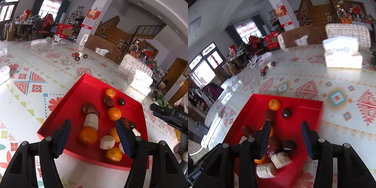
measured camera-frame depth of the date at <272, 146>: 15 cm.
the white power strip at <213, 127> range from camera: 32 cm.
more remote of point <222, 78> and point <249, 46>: Point <222, 78>.
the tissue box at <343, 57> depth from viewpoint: 22 cm.
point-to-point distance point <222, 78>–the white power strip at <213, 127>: 485 cm.
